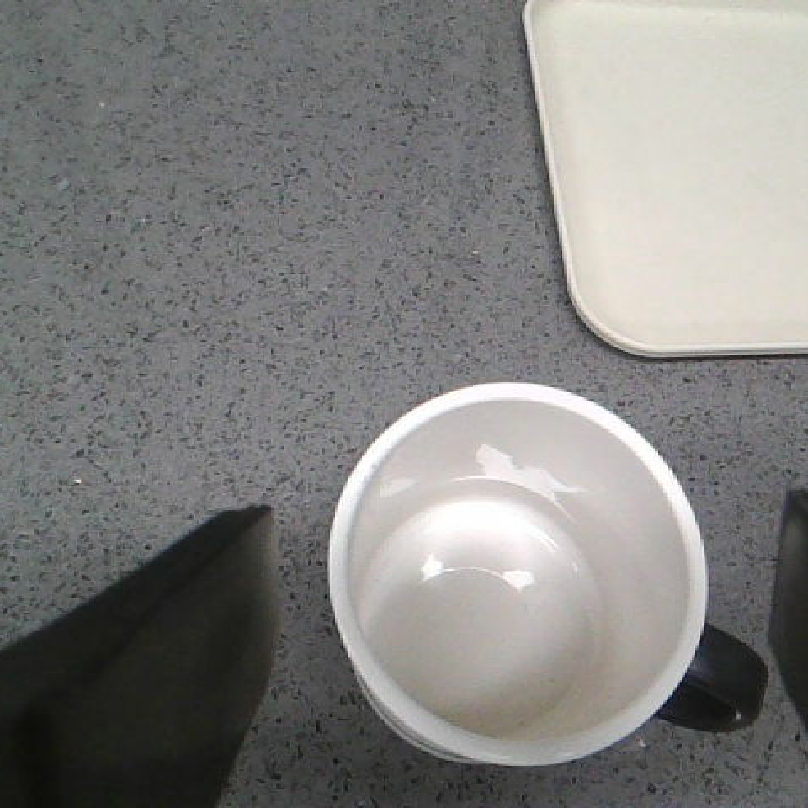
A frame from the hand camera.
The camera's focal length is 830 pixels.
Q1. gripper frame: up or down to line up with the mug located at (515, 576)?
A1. down

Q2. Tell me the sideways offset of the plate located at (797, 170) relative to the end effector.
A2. right 135 mm

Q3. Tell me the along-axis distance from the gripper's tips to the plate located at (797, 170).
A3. 314 mm

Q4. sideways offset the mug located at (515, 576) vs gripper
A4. left 2 mm

